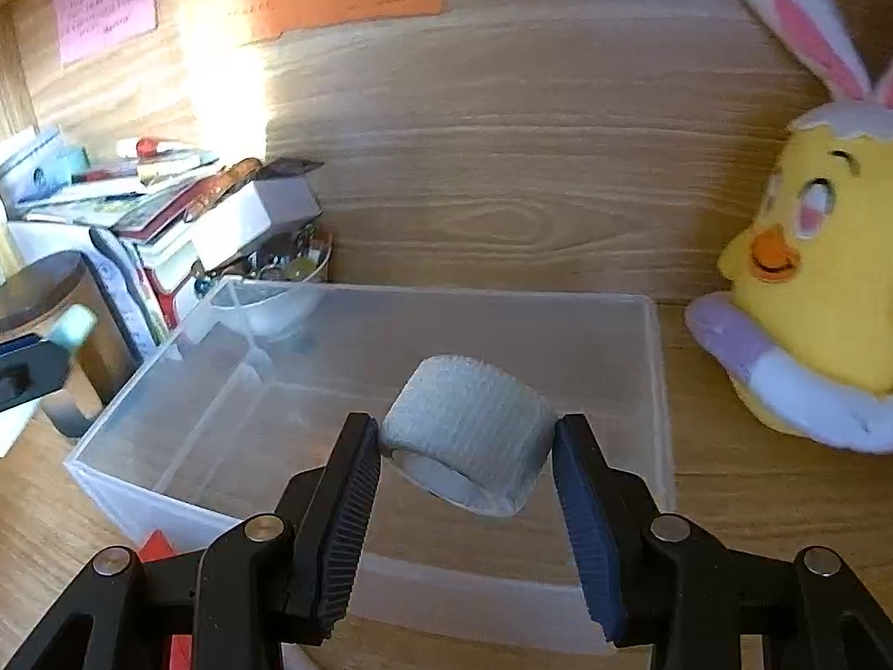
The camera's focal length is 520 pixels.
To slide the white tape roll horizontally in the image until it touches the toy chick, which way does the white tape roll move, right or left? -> right
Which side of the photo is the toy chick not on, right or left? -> left
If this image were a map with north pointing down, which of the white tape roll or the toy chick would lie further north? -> the white tape roll
